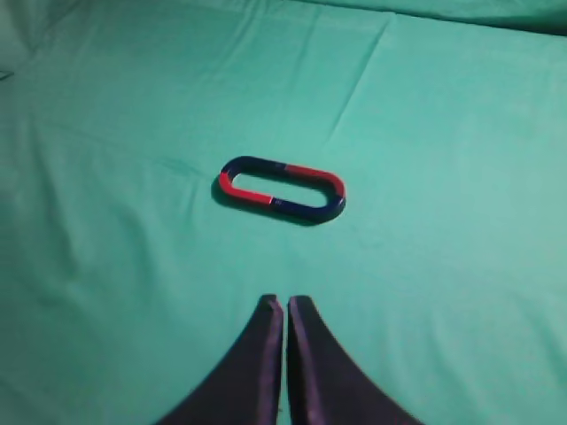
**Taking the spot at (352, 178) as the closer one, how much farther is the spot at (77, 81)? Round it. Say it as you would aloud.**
nineteen centimetres

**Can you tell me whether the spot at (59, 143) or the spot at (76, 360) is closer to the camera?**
the spot at (76, 360)

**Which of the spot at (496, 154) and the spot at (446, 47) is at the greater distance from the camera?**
the spot at (446, 47)

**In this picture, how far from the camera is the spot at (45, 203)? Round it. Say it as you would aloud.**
fifty-nine centimetres

